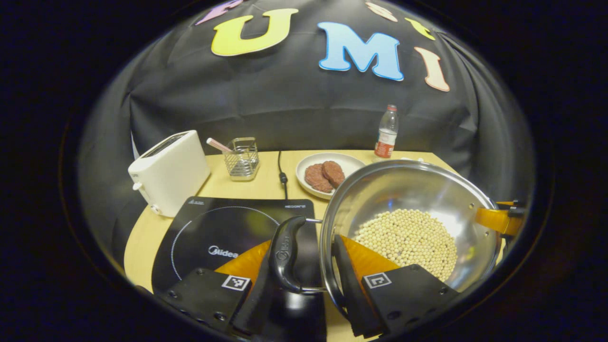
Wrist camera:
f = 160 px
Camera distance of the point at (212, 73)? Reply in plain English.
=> The depth of the point at (212, 73) is 34.4 cm.
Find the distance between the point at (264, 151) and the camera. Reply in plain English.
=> The distance from the camera to the point at (264, 151) is 57.6 cm.
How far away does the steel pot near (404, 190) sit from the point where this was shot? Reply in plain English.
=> From the lens, the steel pot near (404, 190) is about 20.6 cm away.
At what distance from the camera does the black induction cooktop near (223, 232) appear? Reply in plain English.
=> The distance between the lens and the black induction cooktop near (223, 232) is 20.3 cm.
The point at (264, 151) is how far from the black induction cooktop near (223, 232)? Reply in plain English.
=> As the crow flies, the black induction cooktop near (223, 232) to the point at (264, 151) is 42.6 cm.
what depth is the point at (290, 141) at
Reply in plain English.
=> The distance from the camera to the point at (290, 141) is 55.8 cm.
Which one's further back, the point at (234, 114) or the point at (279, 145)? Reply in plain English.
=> Between the point at (234, 114) and the point at (279, 145), the greater distance from the camera belongs to the point at (279, 145).
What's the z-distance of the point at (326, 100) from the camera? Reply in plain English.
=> In camera coordinates, the point at (326, 100) has a depth of 47.1 cm.
